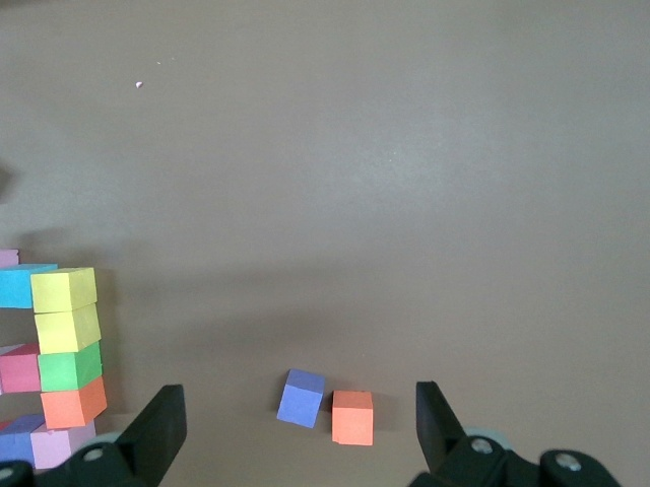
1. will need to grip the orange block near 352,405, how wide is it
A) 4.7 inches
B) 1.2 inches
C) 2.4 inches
C)
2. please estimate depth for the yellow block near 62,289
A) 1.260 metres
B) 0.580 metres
B)
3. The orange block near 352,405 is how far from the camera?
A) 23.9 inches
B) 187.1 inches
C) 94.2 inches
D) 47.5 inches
A)
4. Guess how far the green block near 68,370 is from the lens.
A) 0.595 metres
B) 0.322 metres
A)
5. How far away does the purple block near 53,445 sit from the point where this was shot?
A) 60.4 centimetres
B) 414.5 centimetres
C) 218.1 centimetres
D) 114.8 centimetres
A)
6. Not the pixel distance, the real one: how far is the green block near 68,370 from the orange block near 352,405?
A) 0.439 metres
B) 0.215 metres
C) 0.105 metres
A)
